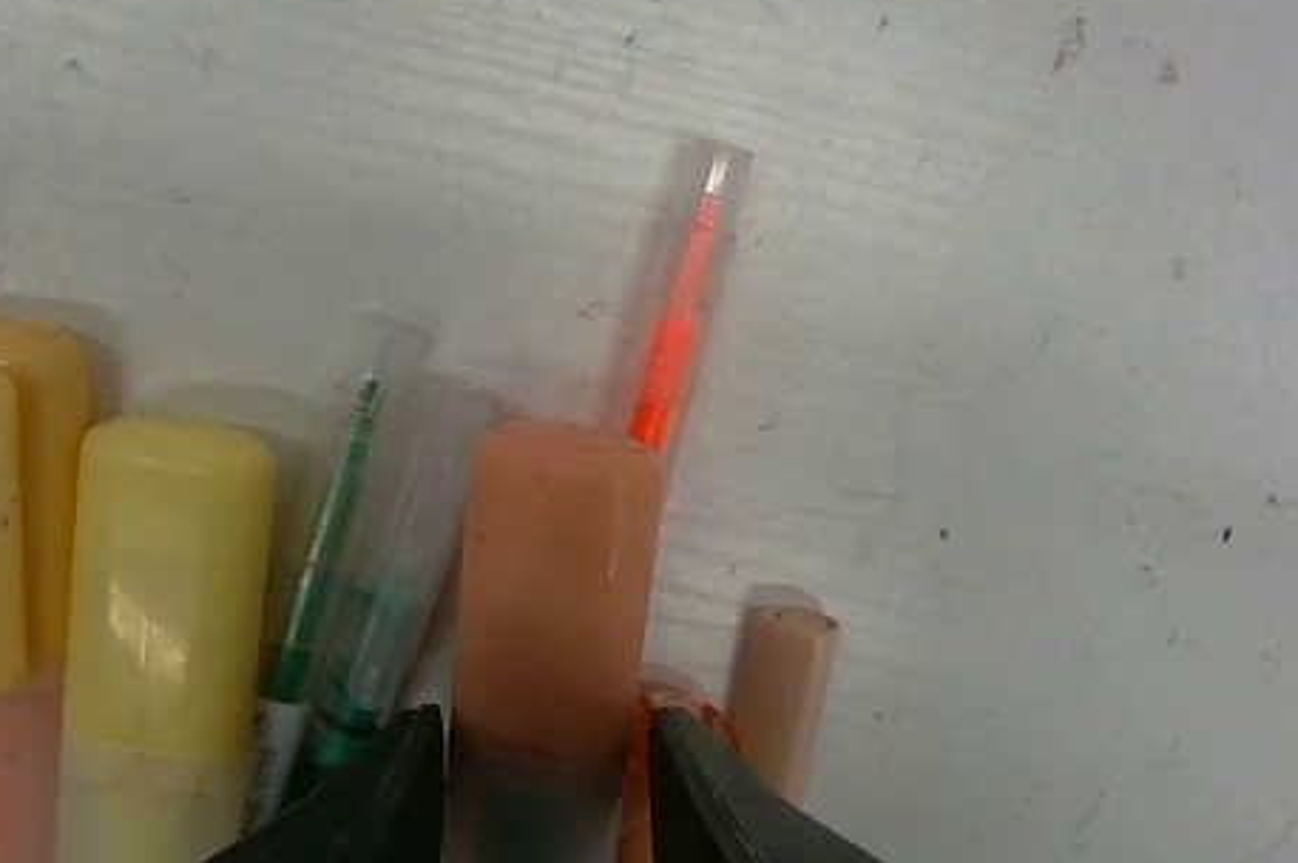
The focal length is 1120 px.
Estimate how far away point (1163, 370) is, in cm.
16.1
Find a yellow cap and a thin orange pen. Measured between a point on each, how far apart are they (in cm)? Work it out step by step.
Yellow cap: at (174, 492), depth: about 13.2 cm
Thin orange pen: at (717, 166), depth: about 14.6 cm
Difference in the image plane: about 7.9 cm
Depth difference = 14.6 - 13.2 = 1.4 cm
Distance = sqrt(difference in the image plane^2 + depth difference^2) = sqrt(7.9^2 + 1.4^2) = 8.0 cm
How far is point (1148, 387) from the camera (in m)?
0.162
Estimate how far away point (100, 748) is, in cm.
14.0
